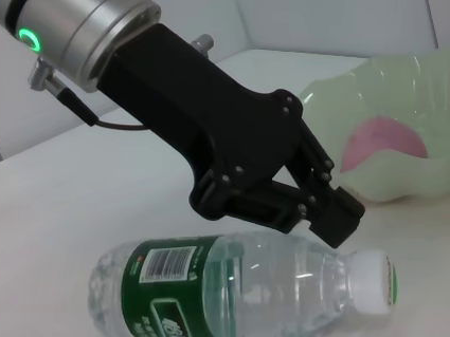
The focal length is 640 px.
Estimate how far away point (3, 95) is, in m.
0.873
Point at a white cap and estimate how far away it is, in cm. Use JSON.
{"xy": [377, 281], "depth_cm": 32.2}
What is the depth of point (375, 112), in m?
0.579
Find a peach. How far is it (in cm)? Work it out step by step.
Location: (382, 141)
Endpoints: (345, 146), (418, 134)
Size in pixels = √((418 − 345)² + (146 − 134)²) = 74 px
Actual size ≈ 5.8 cm
Depth = focal length × actual size ÷ size in pixels = 640 × 5.8 ÷ 74 = 50.2 cm
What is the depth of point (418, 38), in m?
0.730
